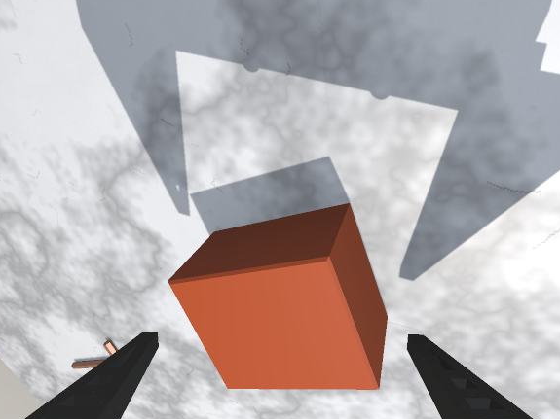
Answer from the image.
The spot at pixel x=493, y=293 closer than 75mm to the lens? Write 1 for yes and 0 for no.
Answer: 0
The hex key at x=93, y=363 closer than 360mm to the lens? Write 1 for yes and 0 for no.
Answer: 1
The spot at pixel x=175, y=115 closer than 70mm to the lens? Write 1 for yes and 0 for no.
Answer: 0
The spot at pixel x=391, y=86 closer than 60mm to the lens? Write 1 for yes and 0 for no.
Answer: 0
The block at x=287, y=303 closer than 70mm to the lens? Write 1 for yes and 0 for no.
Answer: 0
